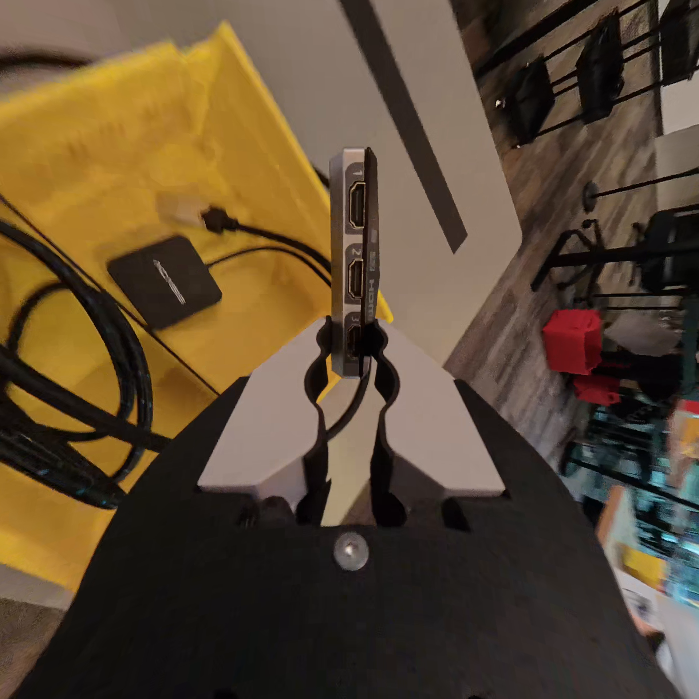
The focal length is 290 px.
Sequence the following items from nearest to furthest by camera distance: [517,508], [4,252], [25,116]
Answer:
[517,508] < [25,116] < [4,252]

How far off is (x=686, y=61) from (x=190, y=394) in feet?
6.62

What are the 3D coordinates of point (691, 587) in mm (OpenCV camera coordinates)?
(4398, 3059, 3771)

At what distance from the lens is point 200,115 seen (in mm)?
209

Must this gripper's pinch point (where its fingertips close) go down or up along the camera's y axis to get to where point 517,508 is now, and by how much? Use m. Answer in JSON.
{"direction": "down", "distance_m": 0.047}

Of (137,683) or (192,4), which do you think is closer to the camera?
(137,683)

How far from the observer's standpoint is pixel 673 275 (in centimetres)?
206.2

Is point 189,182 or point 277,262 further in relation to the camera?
point 277,262

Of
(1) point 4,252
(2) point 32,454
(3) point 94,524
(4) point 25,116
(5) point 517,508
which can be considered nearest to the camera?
(5) point 517,508

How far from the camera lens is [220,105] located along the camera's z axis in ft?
0.64

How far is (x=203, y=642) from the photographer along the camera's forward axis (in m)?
0.04

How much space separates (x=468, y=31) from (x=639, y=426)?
149.19 inches

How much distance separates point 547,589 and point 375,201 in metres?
0.11

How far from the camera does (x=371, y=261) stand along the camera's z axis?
0.11 m

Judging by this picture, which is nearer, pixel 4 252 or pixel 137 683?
pixel 137 683

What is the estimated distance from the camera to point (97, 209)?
0.699 ft

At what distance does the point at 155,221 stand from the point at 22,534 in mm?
227

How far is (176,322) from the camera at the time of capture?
0.24m

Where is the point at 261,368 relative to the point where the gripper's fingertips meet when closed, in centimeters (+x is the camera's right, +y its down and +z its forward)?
(-3.0, 2.1, -5.5)

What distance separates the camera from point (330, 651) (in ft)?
0.13

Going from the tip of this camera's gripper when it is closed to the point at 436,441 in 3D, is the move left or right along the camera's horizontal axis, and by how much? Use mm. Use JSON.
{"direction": "right", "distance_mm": 21}

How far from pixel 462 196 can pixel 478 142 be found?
9.2 centimetres

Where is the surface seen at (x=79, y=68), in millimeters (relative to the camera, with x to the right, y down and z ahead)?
(-187, -194, 202)

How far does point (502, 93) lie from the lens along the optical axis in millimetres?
1595

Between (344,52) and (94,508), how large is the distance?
492mm

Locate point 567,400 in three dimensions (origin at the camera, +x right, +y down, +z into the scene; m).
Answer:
(2.064, 0.485, 2.783)

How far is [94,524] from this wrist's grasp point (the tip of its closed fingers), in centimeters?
25.8
